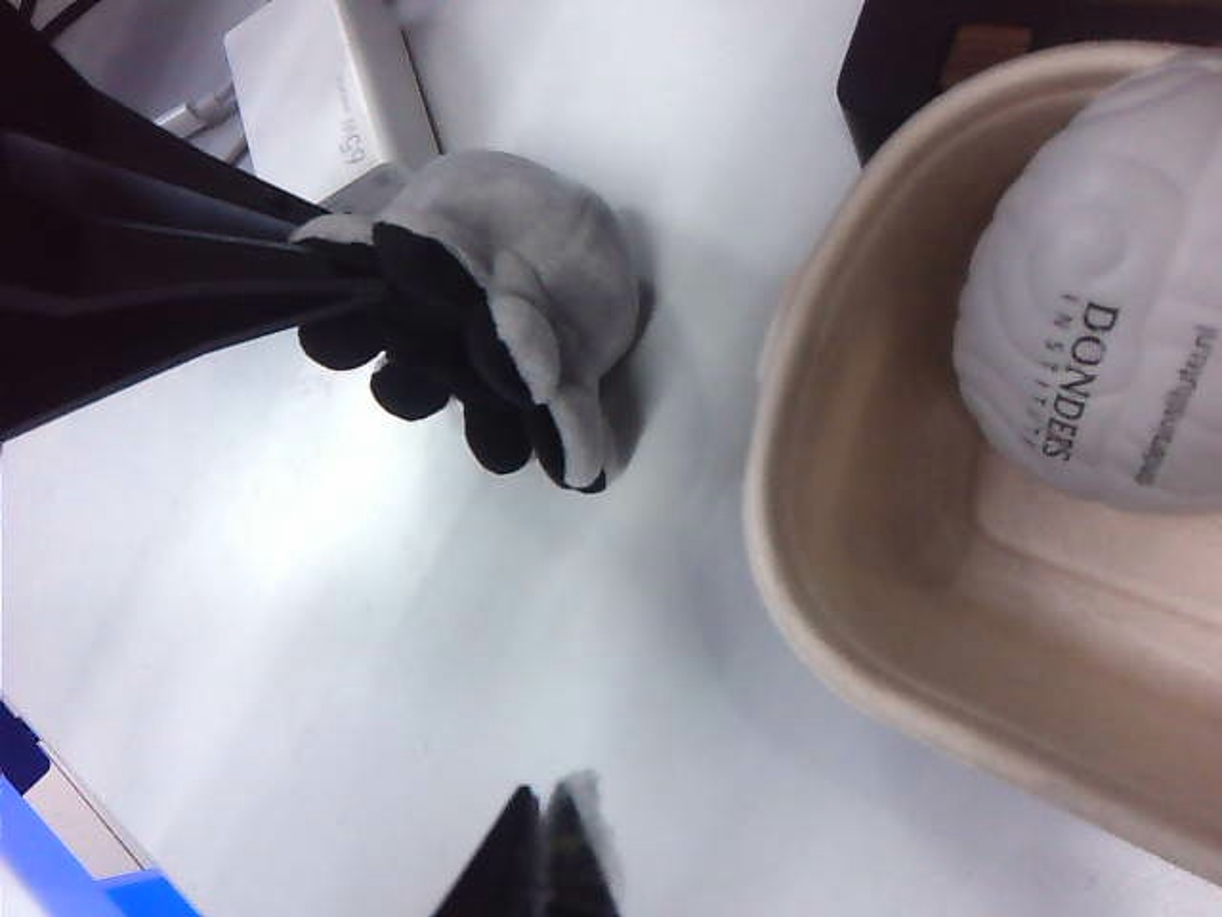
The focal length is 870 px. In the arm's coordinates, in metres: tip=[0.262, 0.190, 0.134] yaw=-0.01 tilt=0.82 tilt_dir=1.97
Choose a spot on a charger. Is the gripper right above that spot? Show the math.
Charger: pixel (337, 125)
Where the gripper would land: (781, 705)
Error right in the picture ≈ -0.107 m
Error up in the picture ≈ 0.145 m
Picture right, in the arm's axes = (cos(yaw), sin(yaw)) = (cos(-0.01), sin(-0.01)) = (1.000, -0.010)
Picture up, in the arm's axes = (-sin(yaw), cos(yaw)) = (0.010, 1.000)
Move = error right × picture right + error up × picture up = -0.107 × (1.000, -0.010) + 0.145 × (0.010, 1.000) = (-0.106, 0.146) m
Target = tip + move = (0.262, 0.190) + (-0.106, 0.146) = (0.156, 0.336) m
Length of the move = √((-0.106)² + 0.146²) = 0.180 m
Lined up (within 0.02 m)? 0.180 ≥ 0.02, so no
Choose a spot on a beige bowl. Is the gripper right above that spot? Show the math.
Beige bowl: pixel (1033, 629)
Where the gripper would land: (781, 705)
Error right in the picture ≈ 0.052 m
Error up in the picture ≈ 0.019 m
Picture right, in the arm's axes = (cos(yaw), sin(yaw)) = (cos(-0.01), sin(-0.01)) = (1.000, -0.010)
Picture up, in the arm's axes = (-sin(yaw), cos(yaw)) = (0.010, 1.000)
Move = error right × picture right + error up × picture up = 0.052 × (1.000, -0.010) + 0.019 × (0.010, 1.000) = (0.052, 0.018) m
Target = tip + move = (0.262, 0.190) + (0.052, 0.018) = (0.314, 0.208) m
Length of the move = √(0.052² + 0.018²) = 0.055 m
Lined up (within 0.02 m)? 0.055 ≥ 0.02, so no
